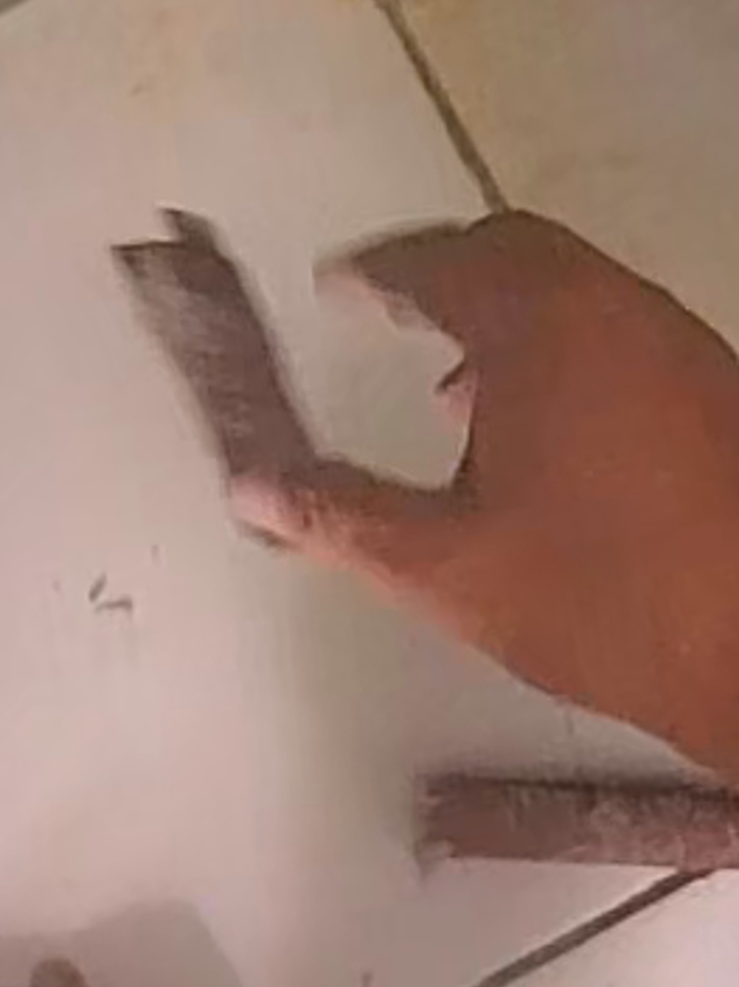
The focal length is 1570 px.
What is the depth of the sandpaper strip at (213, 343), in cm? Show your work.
Edge pixels: (164, 211), (291, 466)
Real size ~ 7.3 cm
Size in pixels = sqrt((291 - 164)**2 + (466 - 211)**2) = 285 px
Distance from the camera = focal length * real size / size in pixels = 1570 * 7.3 / 285 = 40.2 cm
